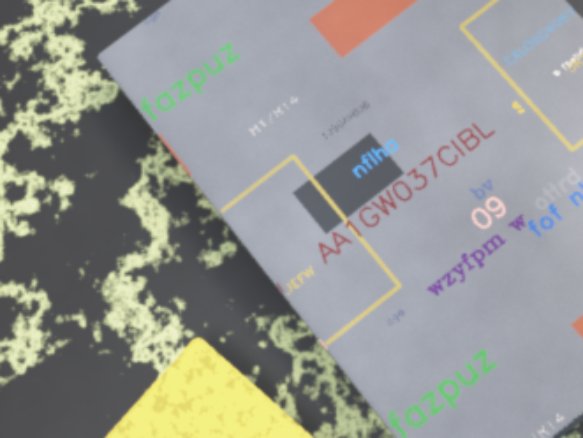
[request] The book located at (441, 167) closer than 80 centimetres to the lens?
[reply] yes
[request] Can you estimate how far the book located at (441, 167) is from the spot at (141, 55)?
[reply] Going straight from the spot at (141, 55) to the book located at (441, 167) covers 13.9 centimetres.
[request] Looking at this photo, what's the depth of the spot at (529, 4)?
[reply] The range from the camera to the spot at (529, 4) is 59.2 centimetres.
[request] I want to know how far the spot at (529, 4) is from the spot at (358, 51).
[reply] The Euclidean distance from the spot at (529, 4) to the spot at (358, 51) measures 7.4 centimetres.
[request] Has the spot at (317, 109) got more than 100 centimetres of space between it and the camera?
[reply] no
